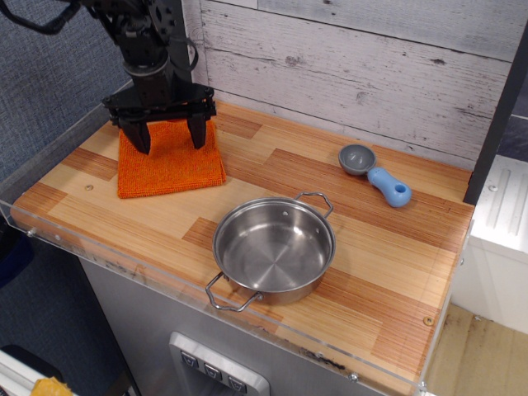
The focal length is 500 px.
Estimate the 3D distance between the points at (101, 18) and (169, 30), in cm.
5.9
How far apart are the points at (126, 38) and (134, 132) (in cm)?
10.8
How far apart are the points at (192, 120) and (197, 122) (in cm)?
0.6
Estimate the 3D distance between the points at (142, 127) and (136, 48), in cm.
11.2
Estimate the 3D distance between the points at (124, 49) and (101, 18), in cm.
3.1
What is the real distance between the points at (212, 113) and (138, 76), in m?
0.09
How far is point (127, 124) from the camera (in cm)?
47.1
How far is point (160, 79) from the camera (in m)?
0.43
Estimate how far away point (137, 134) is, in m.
0.48
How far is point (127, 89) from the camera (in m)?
0.47
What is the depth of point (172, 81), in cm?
46.3
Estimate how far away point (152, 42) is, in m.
0.40
